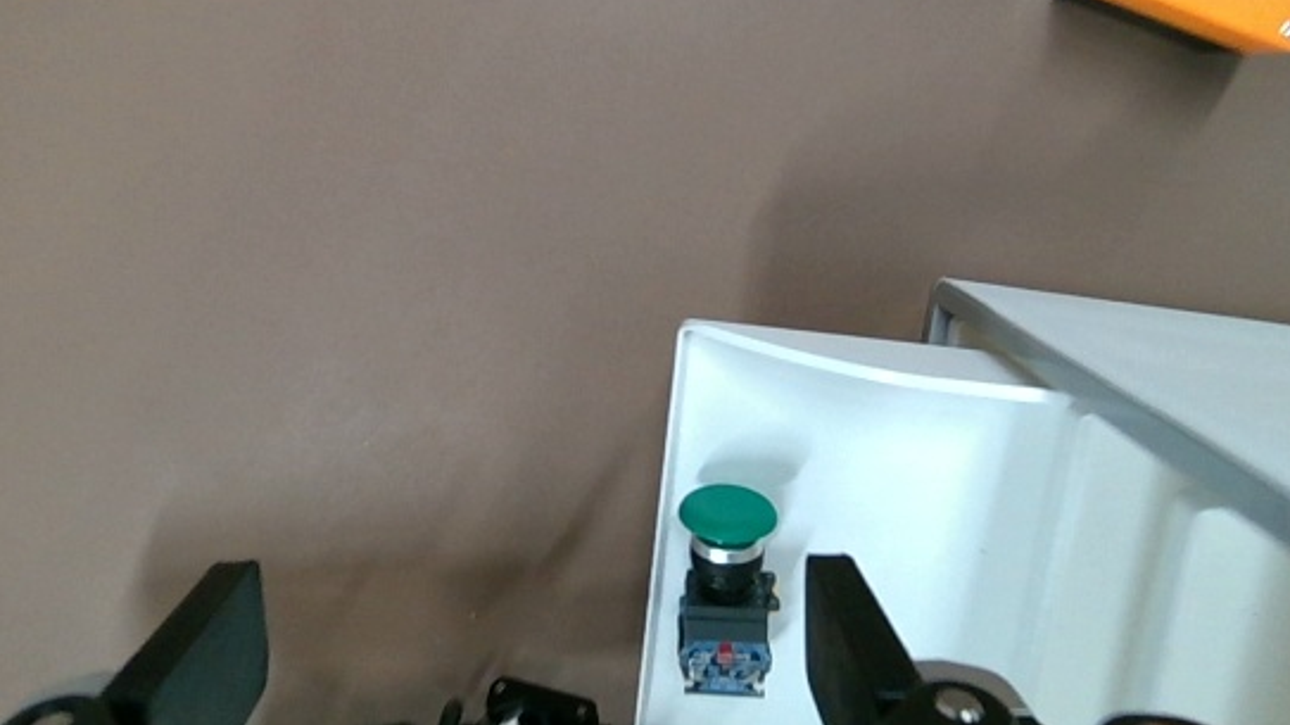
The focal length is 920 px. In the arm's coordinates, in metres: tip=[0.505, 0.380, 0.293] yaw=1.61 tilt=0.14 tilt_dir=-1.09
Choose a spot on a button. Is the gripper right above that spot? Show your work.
Button: at (730, 581)
Spot straight below the gripper: (641, 257)
Gap right in the image ≈ 0.042 m
Gap up in the image ≈ -0.108 m
Image right, in the arm's axes = (cos(yaw), sin(yaw)) = (cos(1.61), sin(1.61)) = (-0.039, 0.999)
Image up, in the arm's axes = (-sin(yaw), cos(yaw)) = (-0.999, -0.039)
Move = gap right * image right + gap up * image up = 0.042 * (-0.039, 0.999) + (-0.108) * (-0.999, -0.039) = (0.106, 0.046) m
Goal = tip + move = (0.505, 0.380) + (0.106, 0.046) = (0.611, 0.426) m
Length of the move = sqrt(0.106^2 + 0.046^2) = 0.116 m
Lined up (within 0.02 m)? 0.116 >= 0.02, so no
